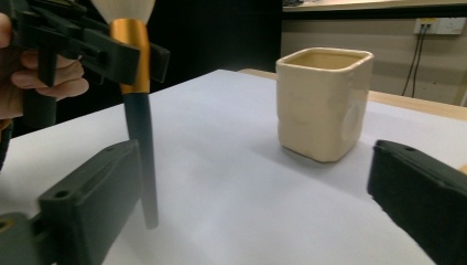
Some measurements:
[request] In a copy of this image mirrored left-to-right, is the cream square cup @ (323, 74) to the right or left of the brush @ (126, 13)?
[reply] left
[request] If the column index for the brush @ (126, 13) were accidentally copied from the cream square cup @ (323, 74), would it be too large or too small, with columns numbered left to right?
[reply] too large
